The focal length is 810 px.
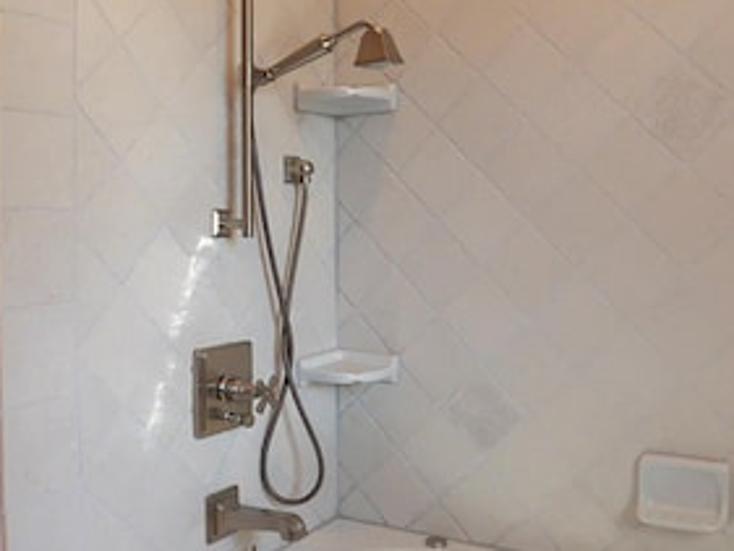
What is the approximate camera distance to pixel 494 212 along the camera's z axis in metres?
1.91

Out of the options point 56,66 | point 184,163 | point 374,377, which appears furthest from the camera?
point 374,377

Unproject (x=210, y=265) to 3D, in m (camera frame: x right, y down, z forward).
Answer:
(-0.33, -0.03, 1.72)

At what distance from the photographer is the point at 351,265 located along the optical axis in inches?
83.7

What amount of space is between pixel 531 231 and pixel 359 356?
556 mm

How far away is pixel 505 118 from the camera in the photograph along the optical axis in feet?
6.14

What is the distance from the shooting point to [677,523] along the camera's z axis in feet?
5.69

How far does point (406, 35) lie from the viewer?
6.50 ft

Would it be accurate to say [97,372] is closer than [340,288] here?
Yes

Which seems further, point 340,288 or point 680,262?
point 340,288

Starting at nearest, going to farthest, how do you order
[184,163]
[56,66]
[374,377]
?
[56,66], [184,163], [374,377]

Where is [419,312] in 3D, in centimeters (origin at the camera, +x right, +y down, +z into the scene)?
(13, 9, 203)

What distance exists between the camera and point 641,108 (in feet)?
5.67

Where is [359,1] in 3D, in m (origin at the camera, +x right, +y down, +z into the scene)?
(-0.02, -0.71, 2.04)

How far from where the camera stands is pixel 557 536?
1904 mm

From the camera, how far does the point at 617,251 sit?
1780 mm

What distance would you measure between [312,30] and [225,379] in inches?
35.0

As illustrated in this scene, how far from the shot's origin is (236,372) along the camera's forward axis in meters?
1.78

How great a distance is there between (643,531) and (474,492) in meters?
0.39

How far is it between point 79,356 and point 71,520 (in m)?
0.28

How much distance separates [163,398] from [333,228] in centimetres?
70

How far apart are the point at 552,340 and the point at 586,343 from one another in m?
0.08

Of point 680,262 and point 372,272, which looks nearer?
point 680,262
